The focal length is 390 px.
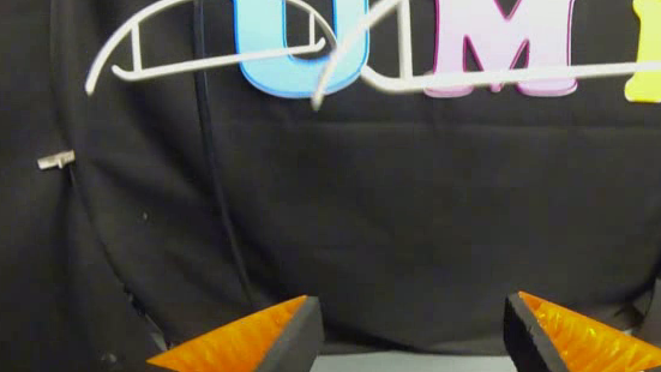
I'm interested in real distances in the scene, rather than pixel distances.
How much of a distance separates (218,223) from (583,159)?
90.0 cm

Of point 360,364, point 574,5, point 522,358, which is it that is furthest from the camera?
point 360,364

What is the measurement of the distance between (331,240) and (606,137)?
71.3cm

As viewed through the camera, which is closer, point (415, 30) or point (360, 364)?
point (415, 30)

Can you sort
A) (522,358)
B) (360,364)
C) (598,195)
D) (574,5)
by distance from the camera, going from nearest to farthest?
1. (522,358)
2. (574,5)
3. (598,195)
4. (360,364)

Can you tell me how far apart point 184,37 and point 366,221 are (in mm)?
620

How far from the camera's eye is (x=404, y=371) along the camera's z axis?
37.67 inches

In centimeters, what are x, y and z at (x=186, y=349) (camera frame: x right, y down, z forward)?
(-5.2, 6.5, 11.5)

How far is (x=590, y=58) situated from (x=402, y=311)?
874 mm

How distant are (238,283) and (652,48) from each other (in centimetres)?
128.6

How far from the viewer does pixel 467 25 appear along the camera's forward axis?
66.1cm

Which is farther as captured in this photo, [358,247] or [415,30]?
[358,247]

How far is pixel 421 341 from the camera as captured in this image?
1.057 m

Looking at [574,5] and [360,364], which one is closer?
[574,5]

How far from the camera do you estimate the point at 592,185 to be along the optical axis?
2.554 feet

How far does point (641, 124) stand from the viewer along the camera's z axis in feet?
2.292

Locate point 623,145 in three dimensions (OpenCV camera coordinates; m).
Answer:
(0.700, -0.085, 0.727)

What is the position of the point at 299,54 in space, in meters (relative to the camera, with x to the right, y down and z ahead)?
(-0.069, -0.287, 0.712)

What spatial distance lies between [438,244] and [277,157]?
43.3 centimetres

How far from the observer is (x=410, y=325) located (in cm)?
102.6

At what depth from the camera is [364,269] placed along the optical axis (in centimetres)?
93.6

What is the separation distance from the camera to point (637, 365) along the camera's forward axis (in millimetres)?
72

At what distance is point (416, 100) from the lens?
2.368ft
